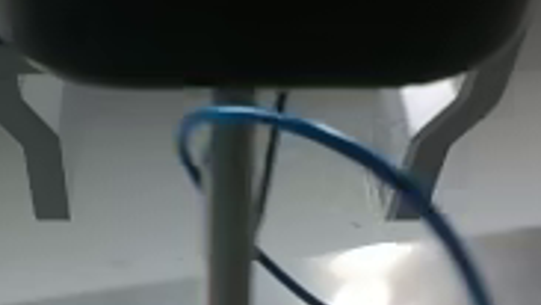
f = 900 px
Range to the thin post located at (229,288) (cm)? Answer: About 20 centimeters
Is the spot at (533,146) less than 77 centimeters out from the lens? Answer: No
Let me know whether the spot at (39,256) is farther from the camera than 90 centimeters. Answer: Yes
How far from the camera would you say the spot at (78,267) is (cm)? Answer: About 146 centimeters
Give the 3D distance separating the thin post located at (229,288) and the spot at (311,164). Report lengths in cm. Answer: About 156 centimeters
